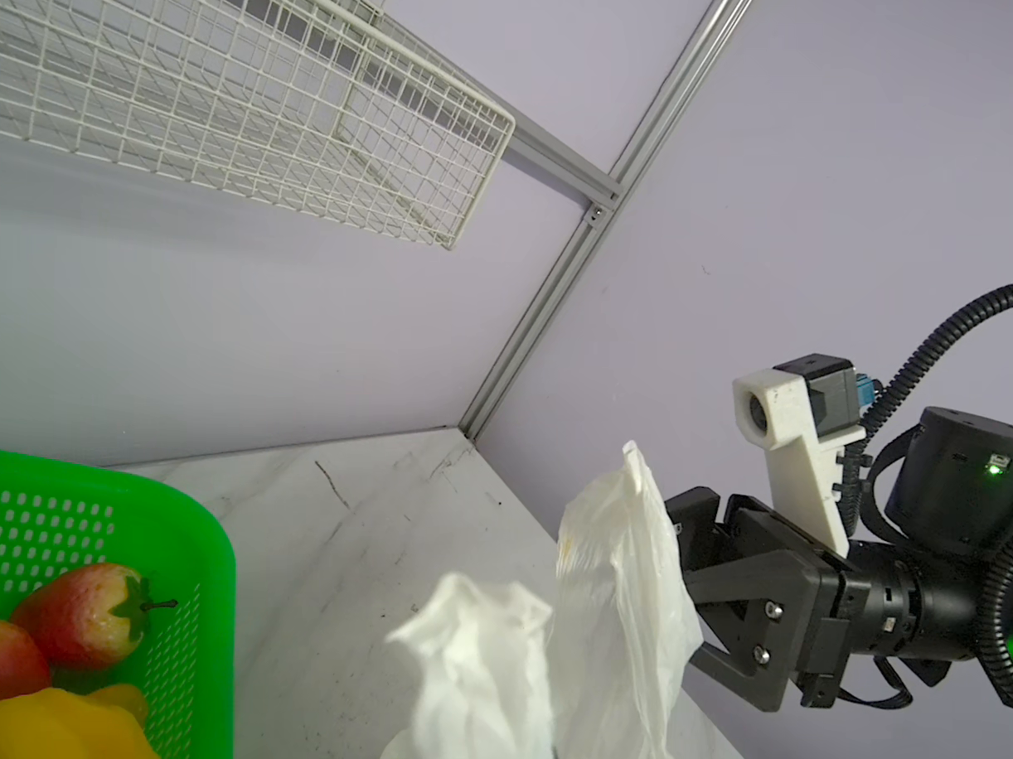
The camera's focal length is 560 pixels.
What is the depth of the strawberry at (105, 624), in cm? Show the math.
Actual size ≈ 6.0 cm
Edges: (58, 577), (132, 651)
Size in pixels = √((132 − 58)² + (651 − 577)²) = 105 px
Depth = focal length × actual size / size in pixels = 560 × 6.0 / 105 = 32.0 cm
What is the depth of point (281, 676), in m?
0.430
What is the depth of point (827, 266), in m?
0.639
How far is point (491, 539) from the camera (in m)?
0.706
